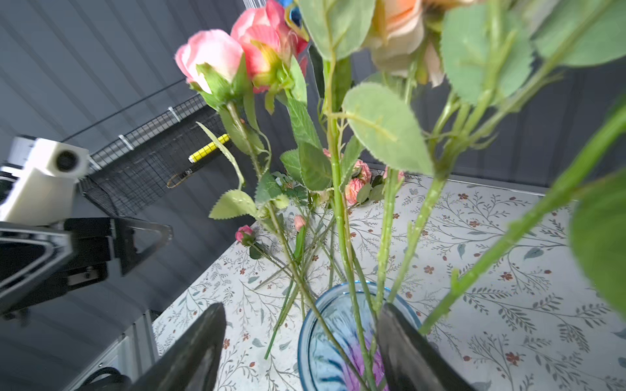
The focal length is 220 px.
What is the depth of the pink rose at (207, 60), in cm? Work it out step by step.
True span ~ 5.2 cm
Edges: (185, 74), (238, 43)
Apparent span = sqrt((238 - 185)**2 + (74 - 43)**2) = 61 px
Depth = focal length * true span / apparent span = 220 * 5.2 / 61 = 18.8 cm
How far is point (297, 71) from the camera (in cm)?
20.0
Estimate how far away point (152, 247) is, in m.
0.251
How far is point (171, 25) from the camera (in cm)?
53.9
